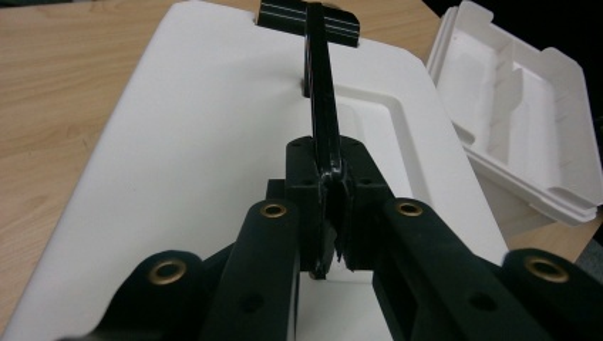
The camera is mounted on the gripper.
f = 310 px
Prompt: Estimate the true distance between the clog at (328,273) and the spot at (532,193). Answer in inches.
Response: I'd need a view that shows the clog, and this one doesn't.

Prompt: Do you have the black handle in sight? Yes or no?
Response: yes

